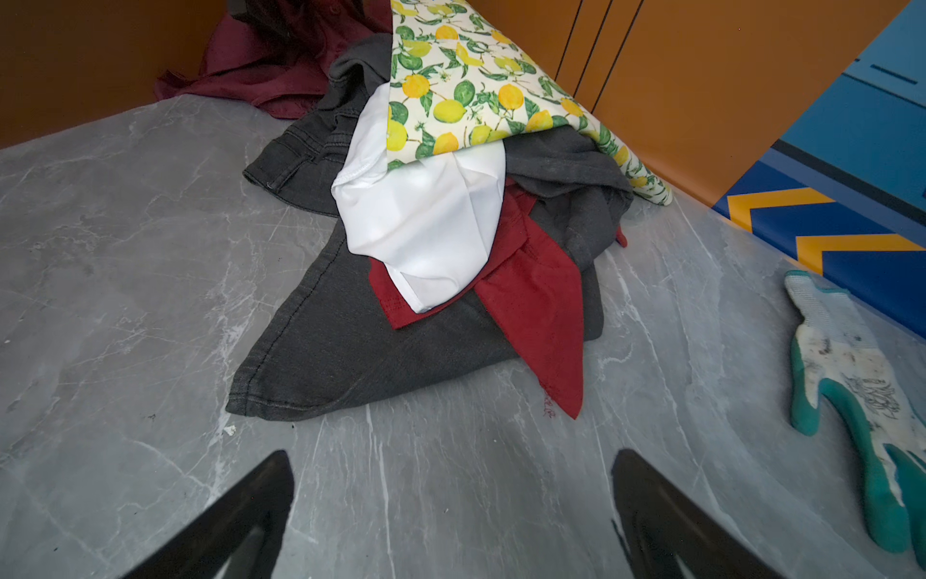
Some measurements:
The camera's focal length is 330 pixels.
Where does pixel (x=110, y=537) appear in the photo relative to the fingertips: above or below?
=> In the photo, pixel (x=110, y=537) is below the fingertips.
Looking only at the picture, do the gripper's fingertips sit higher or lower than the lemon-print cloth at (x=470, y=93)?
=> The gripper's fingertips are lower in the picture.
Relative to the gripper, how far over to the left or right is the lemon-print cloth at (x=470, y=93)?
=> About 19 mm to the right.
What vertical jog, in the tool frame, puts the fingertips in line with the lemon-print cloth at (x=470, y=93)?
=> It's 96 mm up.
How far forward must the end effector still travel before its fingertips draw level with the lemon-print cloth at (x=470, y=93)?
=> Still 237 mm.
